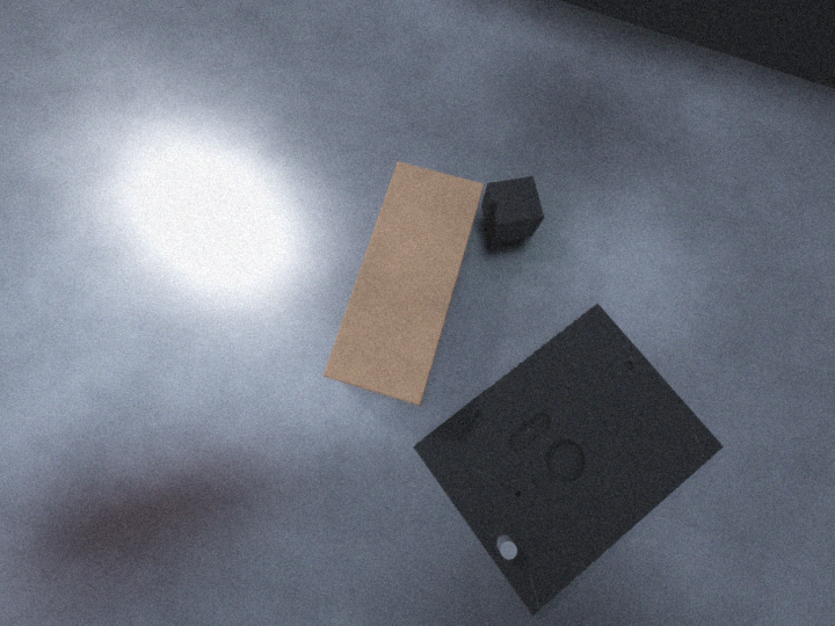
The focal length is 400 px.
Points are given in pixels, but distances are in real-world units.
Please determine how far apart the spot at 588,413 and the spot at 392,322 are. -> 6.2 inches
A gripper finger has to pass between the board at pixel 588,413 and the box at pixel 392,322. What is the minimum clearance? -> 0.8 inches
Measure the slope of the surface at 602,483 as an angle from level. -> 0°
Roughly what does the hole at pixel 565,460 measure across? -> 1.1 inches
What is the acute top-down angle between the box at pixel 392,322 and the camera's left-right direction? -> 73°
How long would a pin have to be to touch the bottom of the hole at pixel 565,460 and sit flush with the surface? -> 0.3 inches
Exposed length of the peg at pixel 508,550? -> 0.5 inches
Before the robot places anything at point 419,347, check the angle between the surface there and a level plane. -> 0°
